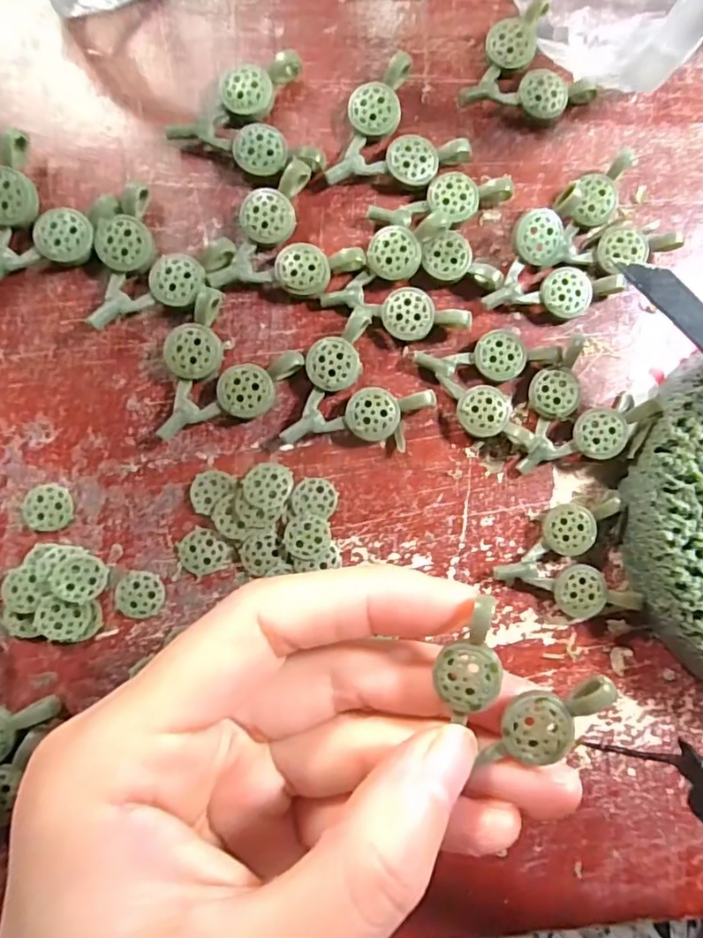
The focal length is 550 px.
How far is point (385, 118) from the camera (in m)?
0.147
